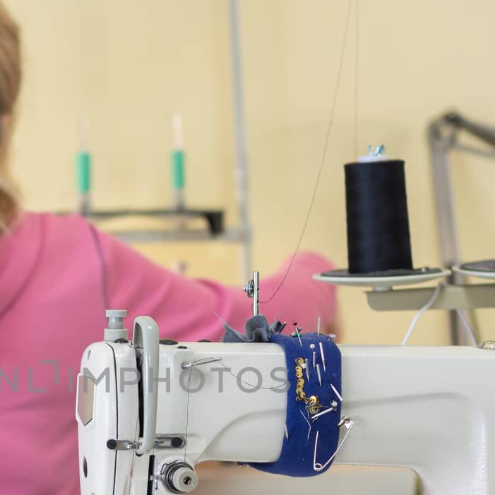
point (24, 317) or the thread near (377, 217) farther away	point (24, 317)
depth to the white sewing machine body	1.50 metres
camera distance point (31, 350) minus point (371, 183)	0.34 metres
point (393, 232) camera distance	1.59 metres
